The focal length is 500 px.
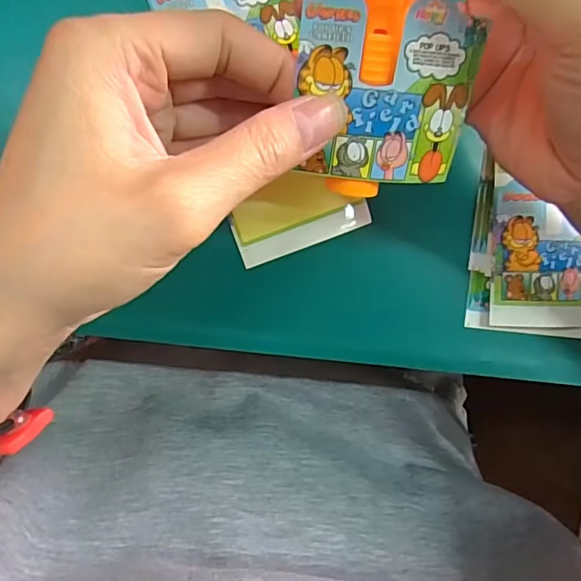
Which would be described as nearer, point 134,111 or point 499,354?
point 134,111

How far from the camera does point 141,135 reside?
140 mm

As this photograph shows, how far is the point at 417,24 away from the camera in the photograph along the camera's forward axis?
0.153 meters

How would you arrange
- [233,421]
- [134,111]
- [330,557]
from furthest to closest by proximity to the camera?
[233,421] → [330,557] → [134,111]

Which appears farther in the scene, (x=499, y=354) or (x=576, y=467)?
(x=576, y=467)

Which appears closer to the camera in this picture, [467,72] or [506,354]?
[467,72]

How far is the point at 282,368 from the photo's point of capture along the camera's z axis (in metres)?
0.341

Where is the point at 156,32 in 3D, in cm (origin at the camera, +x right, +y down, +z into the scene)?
(-3.8, -7.3, 14.0)

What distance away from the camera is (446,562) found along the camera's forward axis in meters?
0.289

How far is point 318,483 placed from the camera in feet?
0.978

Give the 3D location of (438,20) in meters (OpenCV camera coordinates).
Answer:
(0.045, -0.083, 0.154)

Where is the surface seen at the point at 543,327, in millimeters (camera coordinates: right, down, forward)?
(123, 18, 248)

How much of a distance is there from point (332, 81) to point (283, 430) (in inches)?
8.82

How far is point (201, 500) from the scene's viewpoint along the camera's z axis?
0.903 ft

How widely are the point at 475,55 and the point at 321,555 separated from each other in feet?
0.818

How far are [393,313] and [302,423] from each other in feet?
0.405

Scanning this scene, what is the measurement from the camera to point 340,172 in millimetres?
174

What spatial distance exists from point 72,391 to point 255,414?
0.117 metres

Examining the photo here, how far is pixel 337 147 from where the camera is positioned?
169 mm

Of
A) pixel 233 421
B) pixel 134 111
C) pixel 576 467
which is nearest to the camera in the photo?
pixel 134 111

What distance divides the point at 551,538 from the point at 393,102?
25.2 cm

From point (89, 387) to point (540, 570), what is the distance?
27.7 centimetres

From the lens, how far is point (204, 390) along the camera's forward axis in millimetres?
337
